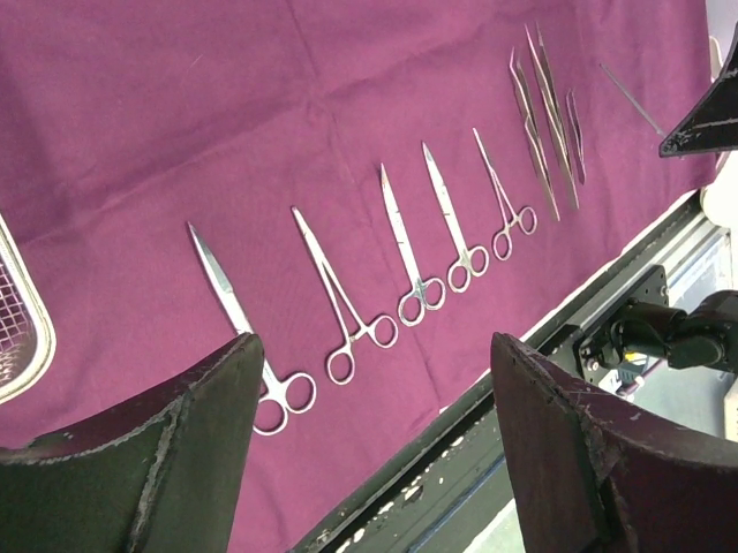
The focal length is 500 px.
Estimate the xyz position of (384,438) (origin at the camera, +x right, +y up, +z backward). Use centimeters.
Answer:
(1.3, -13.7, -42.0)

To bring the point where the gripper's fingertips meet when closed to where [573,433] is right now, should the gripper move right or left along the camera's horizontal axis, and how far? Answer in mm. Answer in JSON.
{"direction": "right", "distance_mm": 34}

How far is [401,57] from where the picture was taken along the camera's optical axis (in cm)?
37.6

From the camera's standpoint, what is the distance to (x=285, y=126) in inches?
13.04

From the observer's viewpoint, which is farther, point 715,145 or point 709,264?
point 709,264

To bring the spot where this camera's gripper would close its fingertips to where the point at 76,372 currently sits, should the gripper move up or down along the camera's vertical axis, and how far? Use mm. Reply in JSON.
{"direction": "down", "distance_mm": 35}

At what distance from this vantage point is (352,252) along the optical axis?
0.376 metres

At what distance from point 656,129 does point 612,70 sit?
0.392ft

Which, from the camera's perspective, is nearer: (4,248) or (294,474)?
(4,248)

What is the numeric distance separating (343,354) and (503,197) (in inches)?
8.34

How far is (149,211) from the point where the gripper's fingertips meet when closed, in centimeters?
20.1

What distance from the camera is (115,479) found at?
0.218 feet

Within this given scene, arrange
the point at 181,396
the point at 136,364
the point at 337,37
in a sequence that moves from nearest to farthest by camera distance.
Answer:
the point at 181,396, the point at 136,364, the point at 337,37

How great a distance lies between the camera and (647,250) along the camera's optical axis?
632 millimetres

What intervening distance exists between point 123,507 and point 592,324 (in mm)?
589

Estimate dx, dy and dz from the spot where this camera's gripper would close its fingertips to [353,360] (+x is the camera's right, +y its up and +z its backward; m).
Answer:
(-0.014, -0.046, -0.242)

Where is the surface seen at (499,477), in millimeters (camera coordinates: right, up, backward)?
(136, -209, -514)

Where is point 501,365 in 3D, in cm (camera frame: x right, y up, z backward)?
(3.6, -2.4, -13.4)

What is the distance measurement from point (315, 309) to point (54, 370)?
164mm

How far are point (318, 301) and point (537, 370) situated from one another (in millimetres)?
267

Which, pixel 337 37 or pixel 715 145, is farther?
pixel 715 145

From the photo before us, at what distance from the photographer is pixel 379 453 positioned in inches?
16.48

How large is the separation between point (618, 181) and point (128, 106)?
1.680 ft

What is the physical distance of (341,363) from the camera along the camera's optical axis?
38.5 centimetres

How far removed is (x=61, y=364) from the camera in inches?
10.88

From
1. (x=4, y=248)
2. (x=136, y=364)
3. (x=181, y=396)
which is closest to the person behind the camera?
(x=181, y=396)

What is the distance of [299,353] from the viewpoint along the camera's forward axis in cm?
36.2
